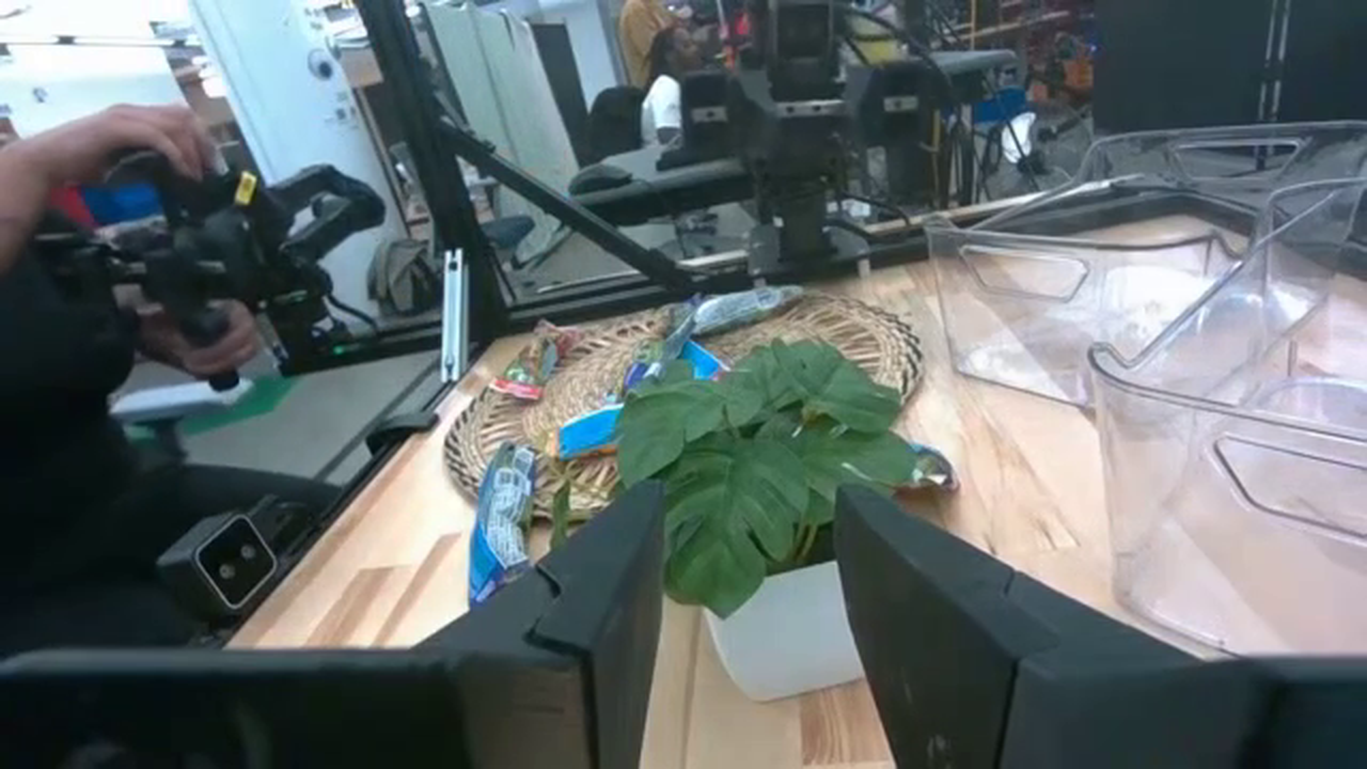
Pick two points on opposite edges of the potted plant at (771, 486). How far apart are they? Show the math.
Physical size ≈ 13.1 cm
Opposite edges: (741, 360), (819, 686)
Size in the image = √((819 - 741)² + (686 - 360)²) = 335 px
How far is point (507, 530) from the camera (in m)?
0.392
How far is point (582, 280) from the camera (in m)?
0.881
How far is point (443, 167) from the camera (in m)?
0.733
